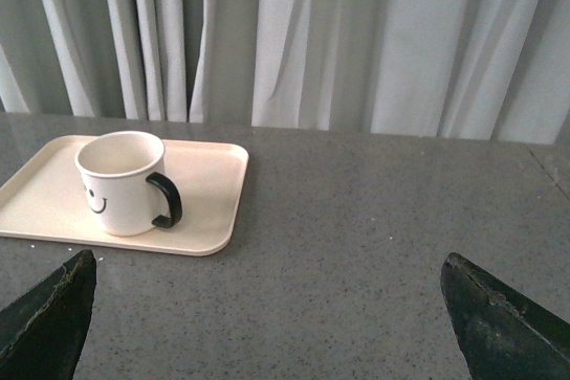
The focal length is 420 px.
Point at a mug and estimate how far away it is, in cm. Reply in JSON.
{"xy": [131, 194], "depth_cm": 41.7}
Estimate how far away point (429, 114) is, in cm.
61.5
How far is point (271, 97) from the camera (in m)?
0.64
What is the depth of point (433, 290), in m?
0.39
